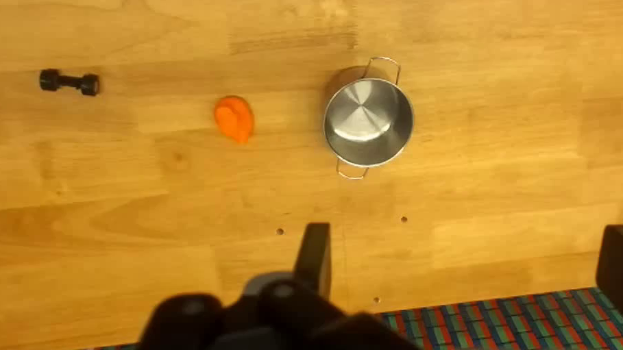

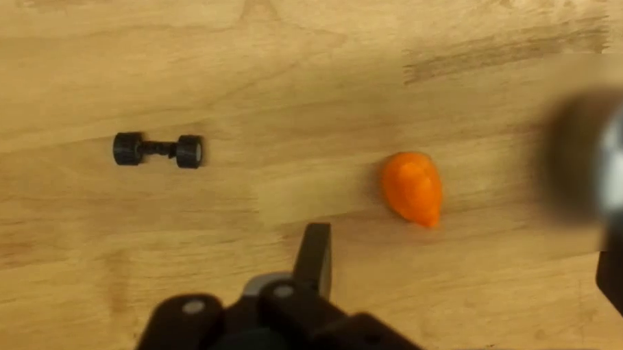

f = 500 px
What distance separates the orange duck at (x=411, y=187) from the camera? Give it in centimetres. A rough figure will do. 30 centimetres
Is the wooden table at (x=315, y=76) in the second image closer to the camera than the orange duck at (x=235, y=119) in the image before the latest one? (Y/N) Y
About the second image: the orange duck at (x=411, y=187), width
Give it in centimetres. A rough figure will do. 4 centimetres
